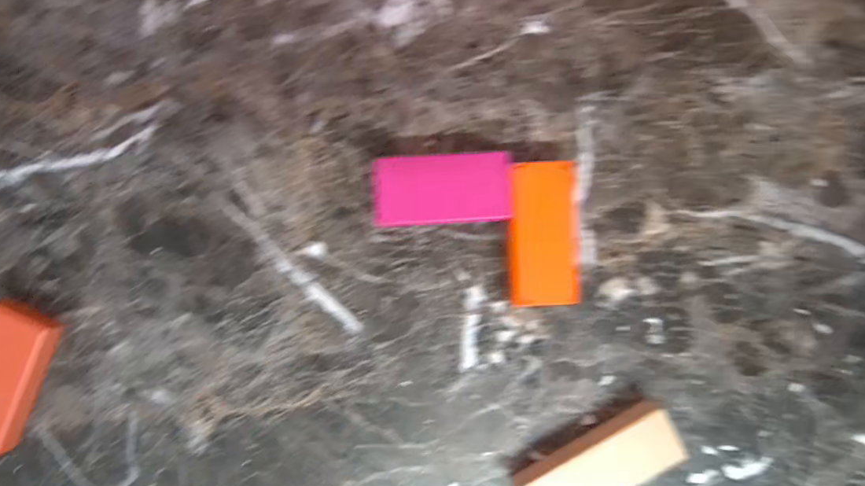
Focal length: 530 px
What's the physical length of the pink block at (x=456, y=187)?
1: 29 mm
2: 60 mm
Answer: 2
